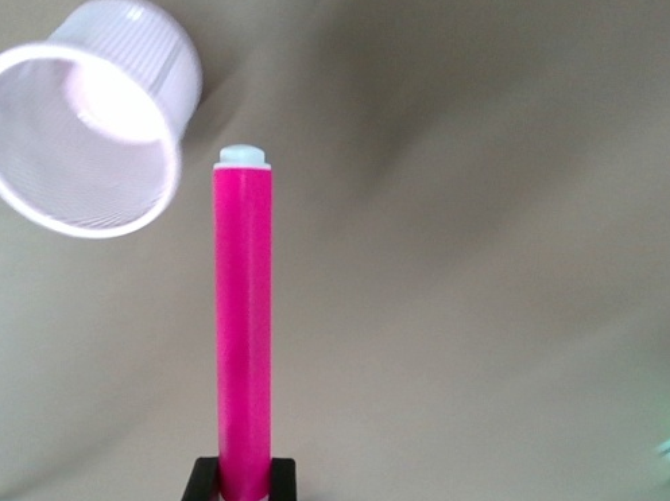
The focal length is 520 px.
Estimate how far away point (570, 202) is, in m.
0.341
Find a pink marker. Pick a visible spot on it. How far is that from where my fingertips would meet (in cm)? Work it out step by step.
Where the fingertips would meet: at (243, 488), depth ≈ 16.4 cm
Pink marker: at (243, 174), depth ≈ 12.1 cm
Ahead = object depth - fingertip depth = 12.1 - 16.4 = -4.3 cm
Right of the fingertips ≈ 0.3 cm
Down from the fingertips ≈ -8.9 cm
Distance = √(ahead² + right² + down²) = √((-4.3)² + 0.3² + (-8.9)²) = 9.9 cm
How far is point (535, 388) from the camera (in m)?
0.469
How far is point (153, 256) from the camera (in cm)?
37.6
